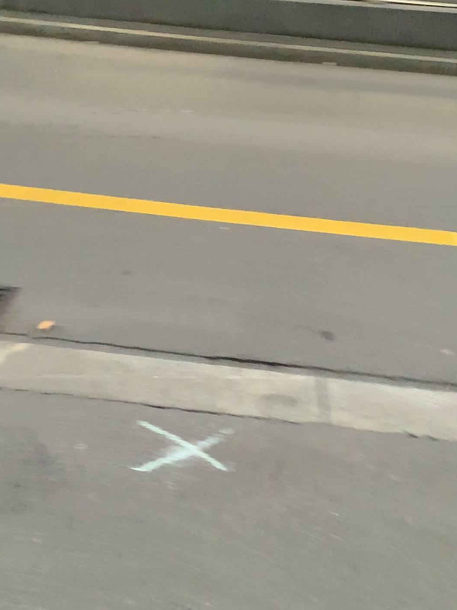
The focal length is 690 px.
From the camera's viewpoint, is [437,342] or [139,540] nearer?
[139,540]

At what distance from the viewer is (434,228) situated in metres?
3.48

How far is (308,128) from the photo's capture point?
4.65 metres

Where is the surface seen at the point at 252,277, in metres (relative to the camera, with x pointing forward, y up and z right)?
(2.95, 0.12, 0.11)

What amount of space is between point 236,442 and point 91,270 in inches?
47.9

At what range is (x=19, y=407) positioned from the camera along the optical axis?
201 centimetres

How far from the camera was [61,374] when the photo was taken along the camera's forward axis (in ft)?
7.09

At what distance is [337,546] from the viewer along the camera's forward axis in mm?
1698

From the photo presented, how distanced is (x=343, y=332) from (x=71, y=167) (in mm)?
1920

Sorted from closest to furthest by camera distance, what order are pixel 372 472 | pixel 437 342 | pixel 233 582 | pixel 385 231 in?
pixel 233 582 < pixel 372 472 < pixel 437 342 < pixel 385 231

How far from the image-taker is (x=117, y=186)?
360 cm

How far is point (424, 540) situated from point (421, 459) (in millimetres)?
294

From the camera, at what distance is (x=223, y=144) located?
168 inches

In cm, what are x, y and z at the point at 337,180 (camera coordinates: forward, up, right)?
(394, 72, 63)

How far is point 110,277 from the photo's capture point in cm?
286

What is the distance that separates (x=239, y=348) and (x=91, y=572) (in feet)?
3.66

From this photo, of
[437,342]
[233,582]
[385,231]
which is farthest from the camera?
[385,231]

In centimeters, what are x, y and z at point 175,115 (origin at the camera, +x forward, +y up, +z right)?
(467, 131, -37)

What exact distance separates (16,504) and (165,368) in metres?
0.71

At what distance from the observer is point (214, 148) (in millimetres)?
4196

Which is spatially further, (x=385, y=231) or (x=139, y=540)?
(x=385, y=231)

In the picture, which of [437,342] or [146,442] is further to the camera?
[437,342]

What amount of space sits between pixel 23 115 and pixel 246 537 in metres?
3.55
